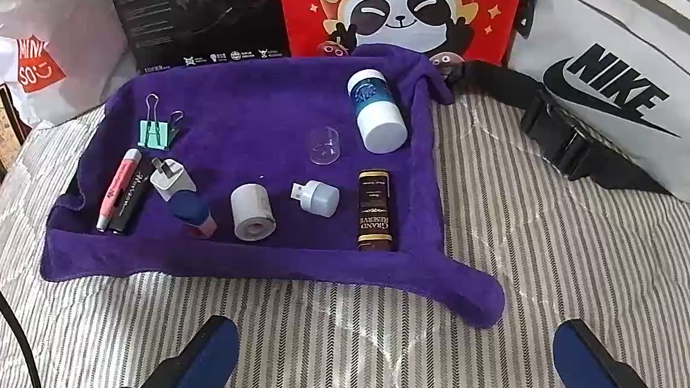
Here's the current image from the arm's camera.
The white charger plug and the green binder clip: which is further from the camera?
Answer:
green binder clip
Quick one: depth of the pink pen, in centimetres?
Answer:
26.6
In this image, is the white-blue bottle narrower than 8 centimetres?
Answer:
Yes.
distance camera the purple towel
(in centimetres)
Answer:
22.3
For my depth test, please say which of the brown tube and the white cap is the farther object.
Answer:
white cap
